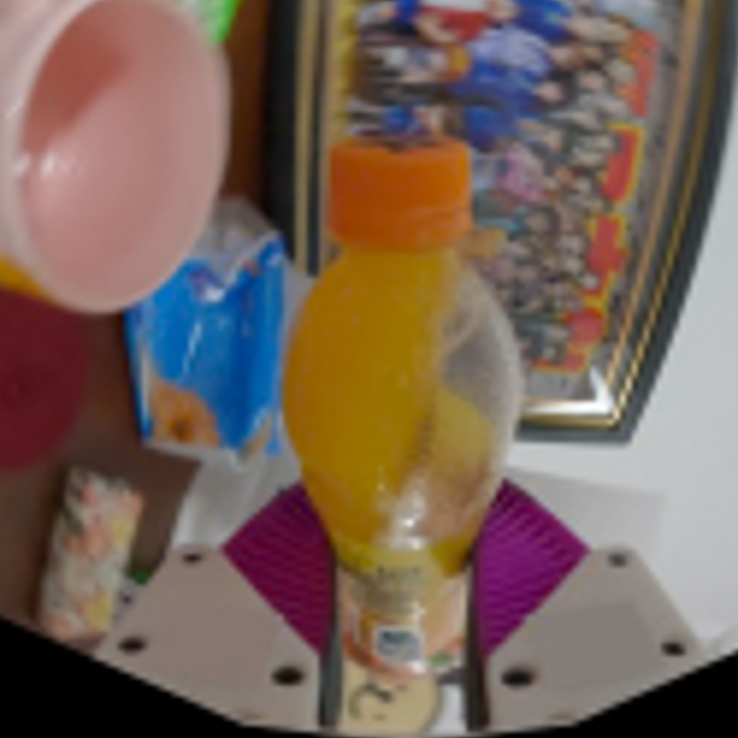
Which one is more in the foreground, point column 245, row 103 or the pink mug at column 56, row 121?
The pink mug at column 56, row 121.
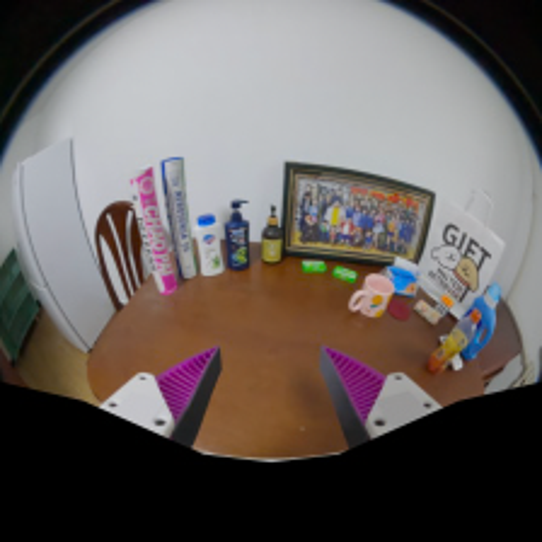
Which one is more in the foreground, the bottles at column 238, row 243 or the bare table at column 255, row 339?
The bare table.
